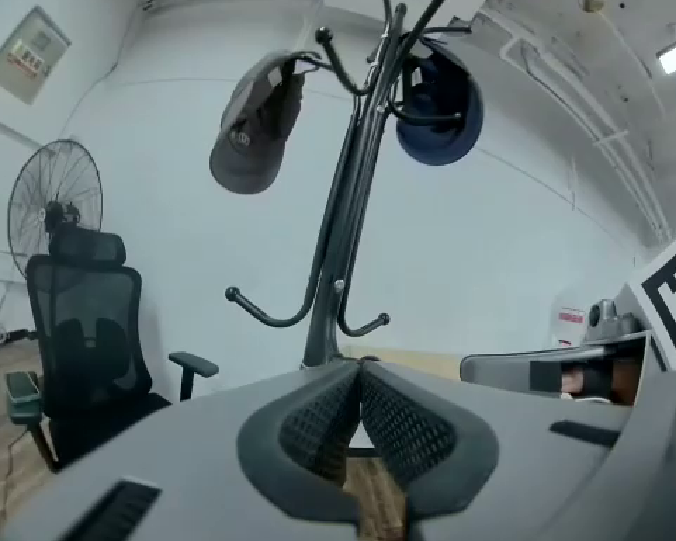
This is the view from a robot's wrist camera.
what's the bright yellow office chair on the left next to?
the chair's black, and it's by a fan
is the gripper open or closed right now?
it's closed, with the fingertips touching.
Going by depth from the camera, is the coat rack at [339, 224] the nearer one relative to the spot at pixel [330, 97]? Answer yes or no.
yes
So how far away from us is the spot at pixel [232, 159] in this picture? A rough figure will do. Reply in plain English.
Looking through the camera, the spot at pixel [232, 159] is about 31 cm away.
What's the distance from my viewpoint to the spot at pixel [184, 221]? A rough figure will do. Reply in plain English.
From the viewpoint of this photo, the spot at pixel [184, 221] is 112 cm away.
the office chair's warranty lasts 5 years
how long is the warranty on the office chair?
5 years
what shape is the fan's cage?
it's round.
